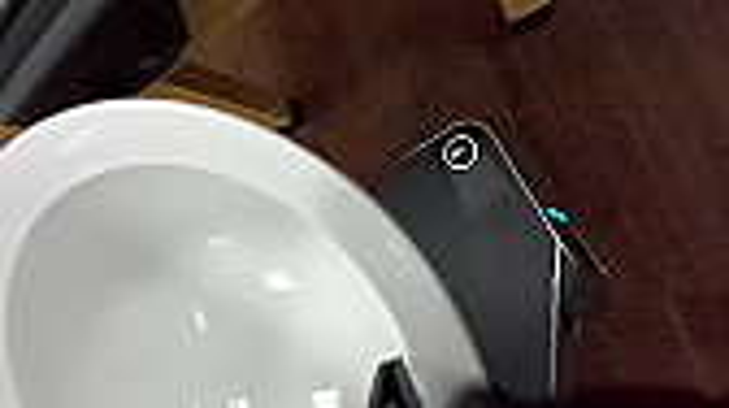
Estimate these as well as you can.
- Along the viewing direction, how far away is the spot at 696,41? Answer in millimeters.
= 695
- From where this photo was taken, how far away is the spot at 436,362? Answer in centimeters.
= 12.7
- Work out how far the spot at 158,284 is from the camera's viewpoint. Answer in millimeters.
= 169
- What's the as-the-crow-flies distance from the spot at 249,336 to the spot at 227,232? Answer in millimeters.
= 45
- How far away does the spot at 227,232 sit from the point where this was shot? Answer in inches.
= 6.5
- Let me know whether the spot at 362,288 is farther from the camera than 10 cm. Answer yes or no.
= yes
